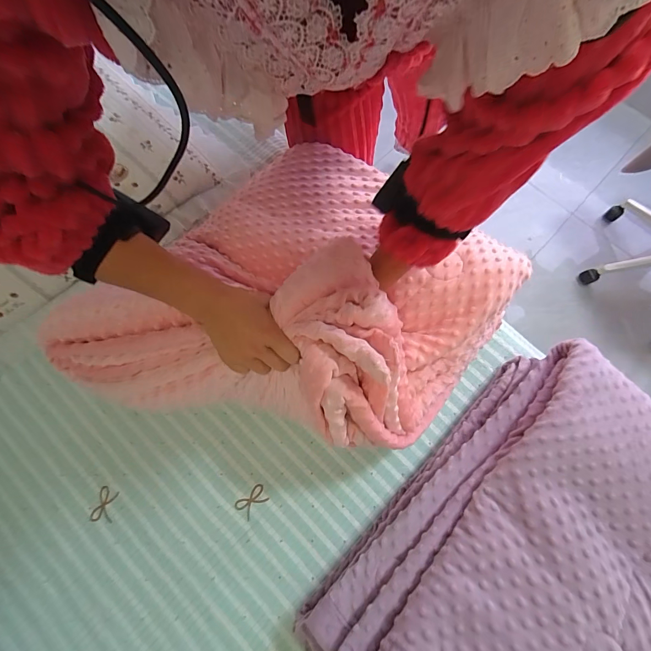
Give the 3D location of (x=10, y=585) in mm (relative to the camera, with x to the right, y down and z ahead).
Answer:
(-535, 440, 562)

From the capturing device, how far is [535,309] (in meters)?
1.37

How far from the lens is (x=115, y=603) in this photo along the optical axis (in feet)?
1.82

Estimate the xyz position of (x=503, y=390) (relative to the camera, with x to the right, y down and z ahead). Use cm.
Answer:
(31.5, 11.6, 58.7)

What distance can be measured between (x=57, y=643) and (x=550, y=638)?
0.73 meters

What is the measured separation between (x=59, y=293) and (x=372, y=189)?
0.67m

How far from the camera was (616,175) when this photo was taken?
1499 mm

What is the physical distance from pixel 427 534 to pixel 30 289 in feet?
2.80

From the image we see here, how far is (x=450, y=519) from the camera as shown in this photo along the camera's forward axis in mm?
460

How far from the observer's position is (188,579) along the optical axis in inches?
22.14

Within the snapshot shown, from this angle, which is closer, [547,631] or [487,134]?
[487,134]

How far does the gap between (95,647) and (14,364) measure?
0.52 m

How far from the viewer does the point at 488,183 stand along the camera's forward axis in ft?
1.03

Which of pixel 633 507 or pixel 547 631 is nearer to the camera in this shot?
pixel 547 631

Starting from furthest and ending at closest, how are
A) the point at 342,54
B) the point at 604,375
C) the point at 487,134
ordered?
1. the point at 604,375
2. the point at 487,134
3. the point at 342,54

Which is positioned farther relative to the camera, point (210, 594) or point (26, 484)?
point (26, 484)

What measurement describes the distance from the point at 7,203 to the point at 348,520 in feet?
2.06

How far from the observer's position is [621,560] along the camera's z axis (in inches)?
16.94

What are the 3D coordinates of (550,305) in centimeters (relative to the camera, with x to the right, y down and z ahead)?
(91.4, -8.2, 134.7)

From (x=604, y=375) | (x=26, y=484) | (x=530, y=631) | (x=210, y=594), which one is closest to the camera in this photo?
(x=530, y=631)

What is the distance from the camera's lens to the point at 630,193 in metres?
1.50

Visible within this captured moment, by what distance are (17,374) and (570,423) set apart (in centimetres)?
95.2

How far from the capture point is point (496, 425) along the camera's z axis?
52.0 centimetres
